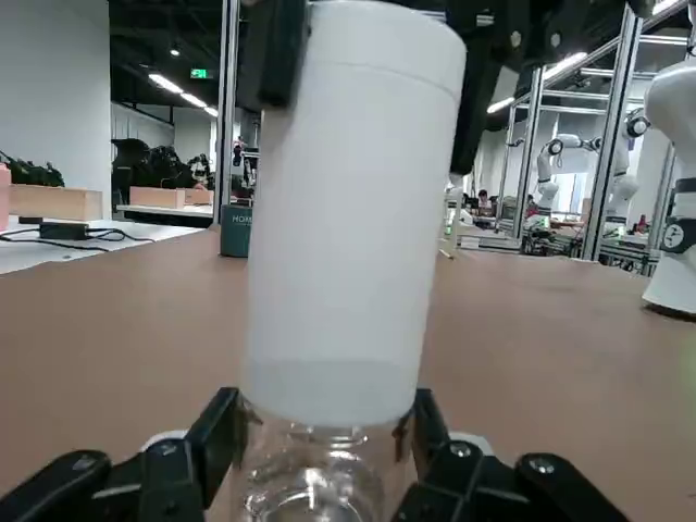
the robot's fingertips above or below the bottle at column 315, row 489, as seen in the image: above
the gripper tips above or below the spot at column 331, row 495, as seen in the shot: above
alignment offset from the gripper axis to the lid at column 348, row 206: right by 0.8 centimeters, up by 7.2 centimeters
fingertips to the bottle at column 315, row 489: left by 0.1 centimeters, down by 1.0 centimeters, back by 3.5 centimeters
